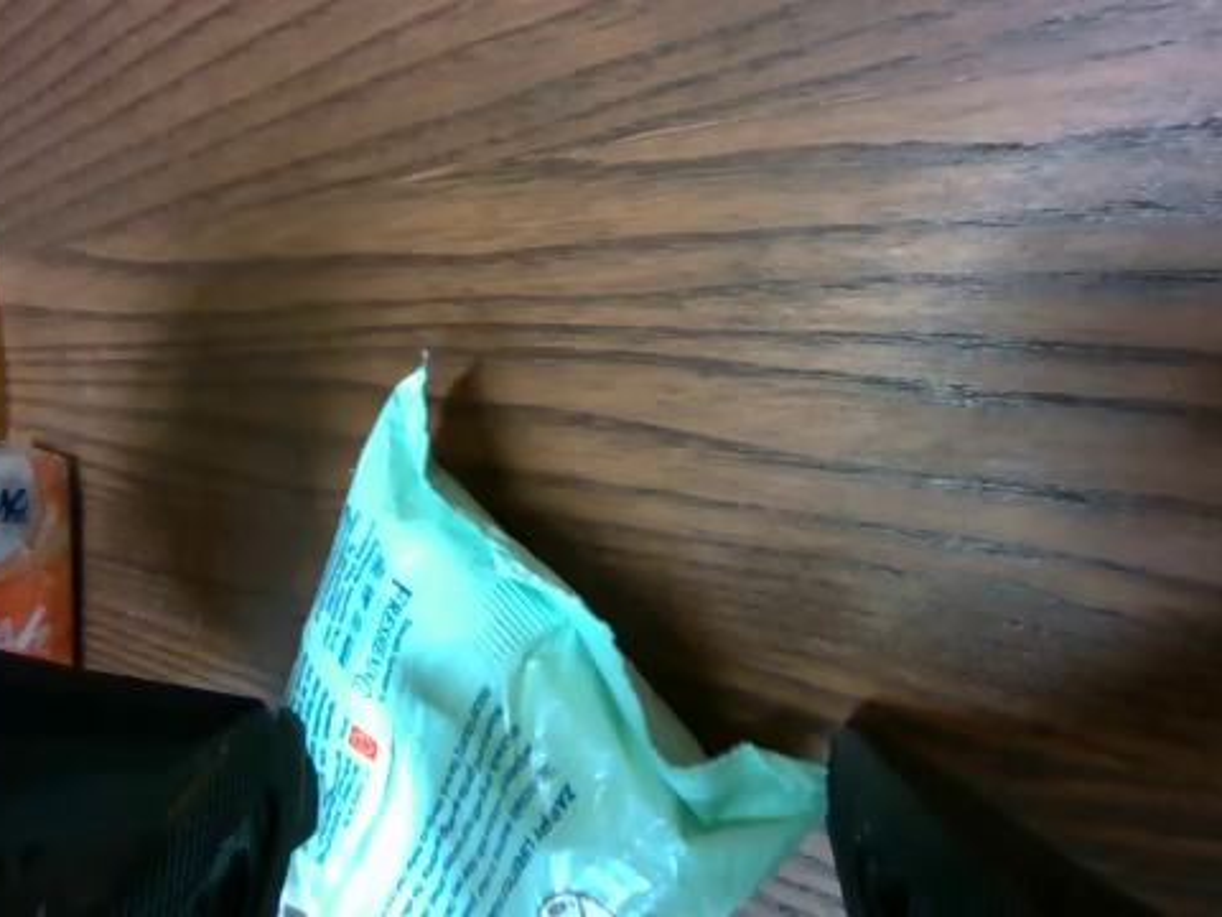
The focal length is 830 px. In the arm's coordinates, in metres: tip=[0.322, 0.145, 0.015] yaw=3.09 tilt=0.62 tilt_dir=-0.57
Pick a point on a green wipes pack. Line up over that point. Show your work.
Green wipes pack: pixel (528, 798)
Spot straight below the gripper: (570, 755)
Gap right in the picture ≈ -0.006 m
Gap up in the picture ≈ -0.006 m
Picture right, in the arm's axes = (cos(yaw), sin(yaw)) = (cos(3.09), sin(3.09)) = (-0.999, 0.052)
Picture up, in the arm's axes = (-sin(yaw), cos(yaw)) = (-0.052, -0.999)
Move = gap right · picture right + gap up · picture up = -0.006 · (-0.999, 0.052) + (-0.006) · (-0.052, -0.999) = (0.006, 0.006) m
Target = tip + move = (0.322, 0.145) + (0.006, 0.006) = (0.328, 0.151) m
Distance to move = √(0.006² + 0.006²) = 0.008 m
Lined up before the move (within 0.02 m)? 0.008 < 0.02, so yes
